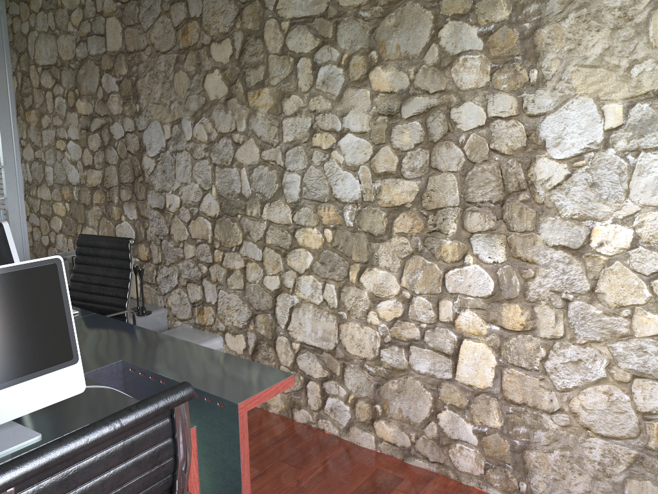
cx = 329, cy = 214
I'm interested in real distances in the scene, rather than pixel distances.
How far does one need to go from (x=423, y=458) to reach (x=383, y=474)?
201 millimetres

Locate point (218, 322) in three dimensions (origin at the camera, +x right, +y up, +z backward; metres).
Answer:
(-0.67, -0.65, -3.43)

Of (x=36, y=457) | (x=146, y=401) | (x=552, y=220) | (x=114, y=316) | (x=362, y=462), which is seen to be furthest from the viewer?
(x=114, y=316)

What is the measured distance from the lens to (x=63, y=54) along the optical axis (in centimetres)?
411

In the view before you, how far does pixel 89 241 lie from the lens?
3.22 m

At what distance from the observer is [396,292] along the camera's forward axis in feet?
8.65

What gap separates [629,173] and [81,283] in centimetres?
281

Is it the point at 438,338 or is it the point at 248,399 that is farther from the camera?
the point at 438,338

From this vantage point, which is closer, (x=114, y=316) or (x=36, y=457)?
(x=36, y=457)

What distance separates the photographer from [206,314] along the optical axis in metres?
3.49

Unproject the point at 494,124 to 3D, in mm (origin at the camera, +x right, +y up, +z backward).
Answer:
(658, 360, -2262)

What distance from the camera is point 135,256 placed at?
388cm

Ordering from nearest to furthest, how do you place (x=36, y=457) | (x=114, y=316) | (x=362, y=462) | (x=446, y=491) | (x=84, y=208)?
(x=36, y=457)
(x=446, y=491)
(x=362, y=462)
(x=114, y=316)
(x=84, y=208)

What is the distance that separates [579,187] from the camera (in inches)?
82.3

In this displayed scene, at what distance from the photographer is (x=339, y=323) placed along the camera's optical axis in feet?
9.38

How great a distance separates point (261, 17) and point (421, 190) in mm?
1257

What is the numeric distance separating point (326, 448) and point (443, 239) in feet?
4.08

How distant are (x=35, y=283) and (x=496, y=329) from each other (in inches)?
67.9

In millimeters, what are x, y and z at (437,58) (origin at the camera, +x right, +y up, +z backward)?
(453, 650, -2369)

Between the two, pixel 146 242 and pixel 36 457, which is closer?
pixel 36 457

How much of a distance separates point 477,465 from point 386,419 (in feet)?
1.53

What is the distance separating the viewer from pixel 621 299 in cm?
206

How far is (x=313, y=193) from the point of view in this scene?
9.40 ft
